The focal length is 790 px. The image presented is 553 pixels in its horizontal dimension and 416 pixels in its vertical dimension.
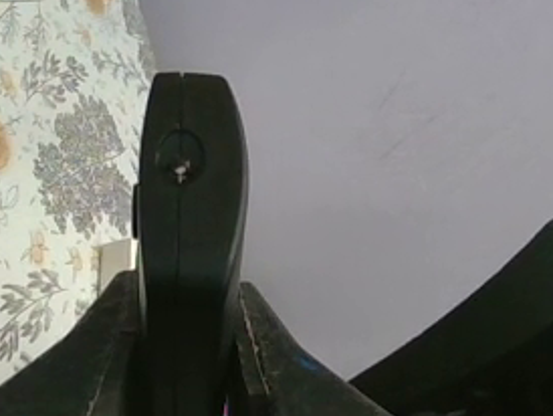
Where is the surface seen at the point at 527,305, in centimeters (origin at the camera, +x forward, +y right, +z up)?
(17.3, 5.3, -2.1)

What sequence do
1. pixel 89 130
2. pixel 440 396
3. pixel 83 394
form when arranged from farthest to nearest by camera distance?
1. pixel 89 130
2. pixel 440 396
3. pixel 83 394

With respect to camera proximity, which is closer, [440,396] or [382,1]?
[440,396]

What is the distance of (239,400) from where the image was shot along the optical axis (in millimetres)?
92

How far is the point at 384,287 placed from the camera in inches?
31.44

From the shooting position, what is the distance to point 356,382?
0.200 meters

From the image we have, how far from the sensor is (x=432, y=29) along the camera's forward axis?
2.443ft

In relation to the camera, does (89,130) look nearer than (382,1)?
Yes

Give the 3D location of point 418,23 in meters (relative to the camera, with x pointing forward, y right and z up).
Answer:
(0.746, 0.130, 0.171)

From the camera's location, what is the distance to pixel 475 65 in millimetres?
745

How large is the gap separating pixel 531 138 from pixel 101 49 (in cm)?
39.8

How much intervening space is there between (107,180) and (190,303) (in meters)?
0.488

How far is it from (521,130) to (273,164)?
0.764 feet

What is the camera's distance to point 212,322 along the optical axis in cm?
9.9

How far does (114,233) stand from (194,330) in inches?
18.46

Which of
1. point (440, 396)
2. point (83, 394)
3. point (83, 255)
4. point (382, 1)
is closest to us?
point (83, 394)

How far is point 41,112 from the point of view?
494 millimetres

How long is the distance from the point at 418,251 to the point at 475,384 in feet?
2.003

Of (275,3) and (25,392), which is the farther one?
(275,3)

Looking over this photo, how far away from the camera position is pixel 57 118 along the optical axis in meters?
0.514

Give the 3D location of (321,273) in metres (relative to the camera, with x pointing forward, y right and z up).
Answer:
(0.807, 0.044, -0.066)

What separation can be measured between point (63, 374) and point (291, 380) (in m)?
0.027

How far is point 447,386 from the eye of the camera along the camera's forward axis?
184 millimetres
